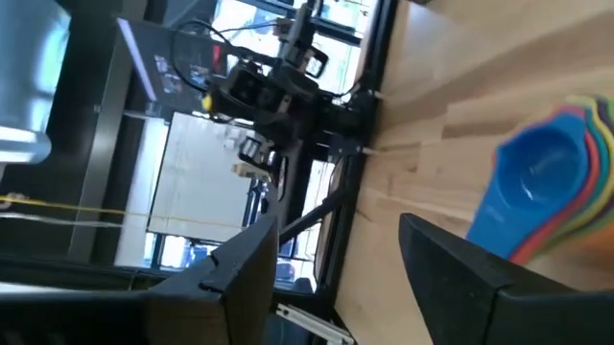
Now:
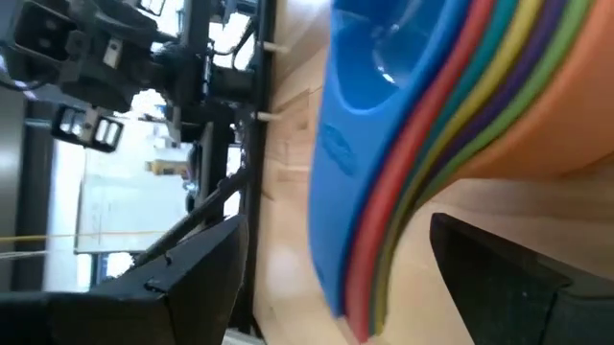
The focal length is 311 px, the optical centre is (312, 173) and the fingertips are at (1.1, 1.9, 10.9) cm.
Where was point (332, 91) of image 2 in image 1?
[497, 193]
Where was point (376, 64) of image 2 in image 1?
[522, 186]
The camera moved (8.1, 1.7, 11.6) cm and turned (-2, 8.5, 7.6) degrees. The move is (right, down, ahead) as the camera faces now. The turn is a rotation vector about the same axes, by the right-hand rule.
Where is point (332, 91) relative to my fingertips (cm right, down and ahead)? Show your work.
Match in image 1: (497, 193)
Lens distortion: small
Without the rotation = (497, 193) rotated by (2, -8.5, -7.6) degrees = (440, 161)
Shift in x = 440 - 332 = 108 px
Pixels from centre = 440 - 312 = 128 px
Depth = (focal length × move right - pixels from centre × move ahead) / shift = (311 × 8.1 - 128 × 11.6) / 108 = (2519.1 - 1484.8) / 108 = 1034.3 / 108 = 9.6 cm
Right of the camera = (x - centre x) × depth / focal length = (332 - 312) × 9.6 / 311 = 0.6 cm
Down from the camera = (y - centre y) × depth / focal length = (91 - 173) × 9.6 / 311 = -2.5 cm
Offset = (right, down, depth) - fingertips = (0.6, -2.5, 9.6) - (1.1, 1.9, 10.9) = (-0.5, -4.4, -1.3) cm
Between the fingers? no
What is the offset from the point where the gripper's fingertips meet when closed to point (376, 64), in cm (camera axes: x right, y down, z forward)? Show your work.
Match in image 1: (522, 186)
Lens distortion: small
Without the rotation = (522, 186) rotated by (2, -8.5, -7.6) degrees = (460, 152)
Shift in y = 152 - 64 = 88 px
Pixels from centre = 152 - 173 = -21 px
Depth = (focal length × move down - pixels from centre × move ahead) / shift = (311 × 1.7 - (-21) × 11.6) / 88 = (528.7 - (-243.6)) / 88 = 772.3 / 88 = 8.8 cm
Right of the camera = (x - centre x) × depth / focal length = (376 - 312) × 8.8 / 311 = 1.8 cm
Down from the camera = (y - centre y) × depth / focal length = (64 - 173) × 8.8 / 311 = -3.1 cm
Offset = (right, down, depth) - fingertips = (1.8, -3.1, 8.8) - (1.1, 1.9, 10.9) = (0.7, -5.0, -2.1) cm
Between the fingers? no
